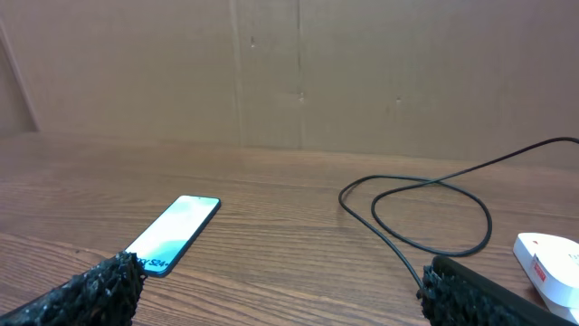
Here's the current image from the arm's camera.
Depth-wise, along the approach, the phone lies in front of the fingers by 21.9 centimeters.
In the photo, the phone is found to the left of the gripper.
